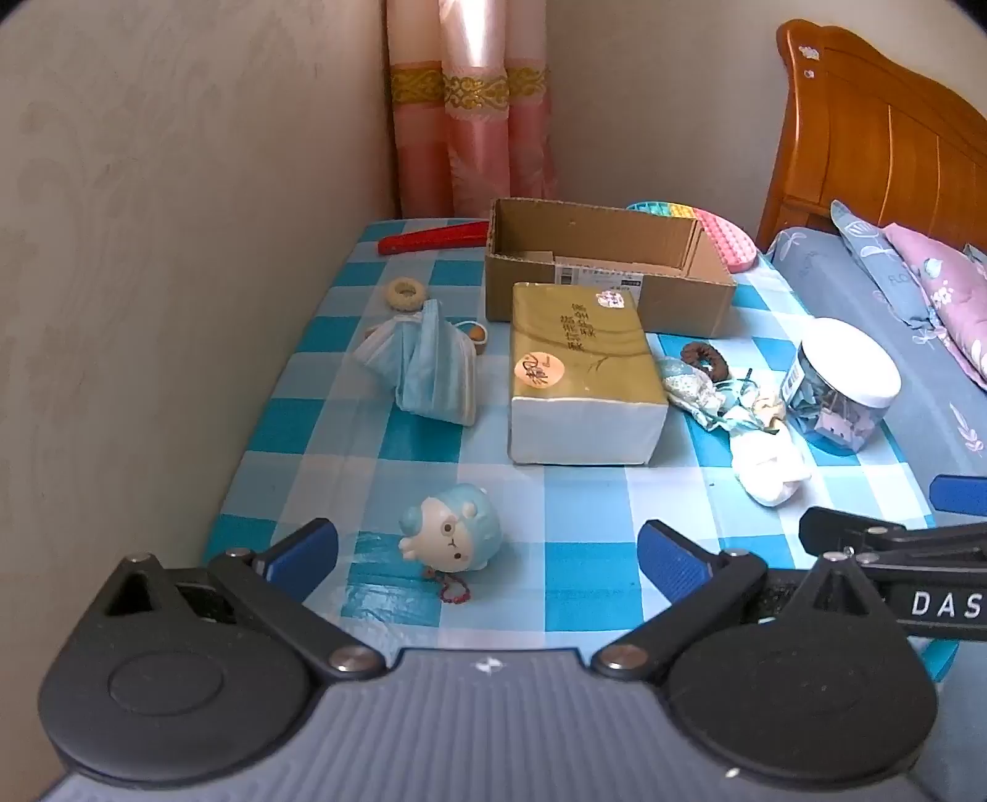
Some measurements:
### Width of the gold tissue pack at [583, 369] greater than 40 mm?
Yes

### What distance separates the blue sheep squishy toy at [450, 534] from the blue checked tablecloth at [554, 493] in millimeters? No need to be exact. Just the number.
90

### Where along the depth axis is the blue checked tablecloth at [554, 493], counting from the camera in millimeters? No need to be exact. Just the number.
287

